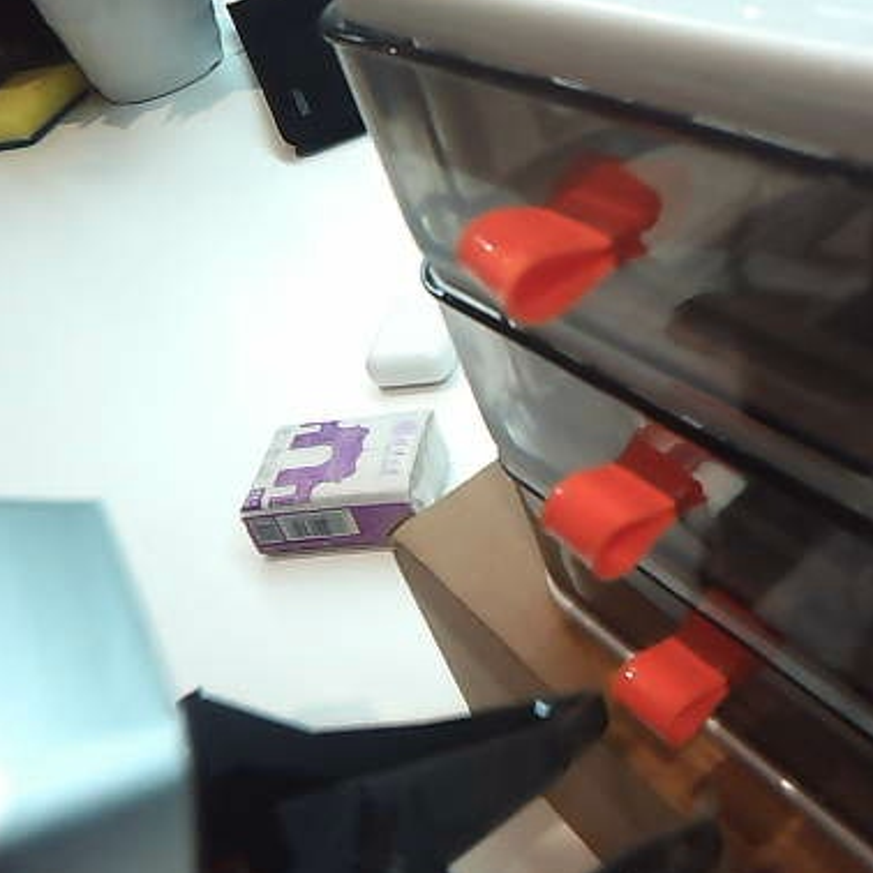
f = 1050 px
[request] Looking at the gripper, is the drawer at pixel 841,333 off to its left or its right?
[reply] right
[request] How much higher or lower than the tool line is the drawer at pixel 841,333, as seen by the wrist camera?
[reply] 28 millimeters up
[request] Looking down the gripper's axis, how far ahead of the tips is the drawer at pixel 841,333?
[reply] 45 millimeters
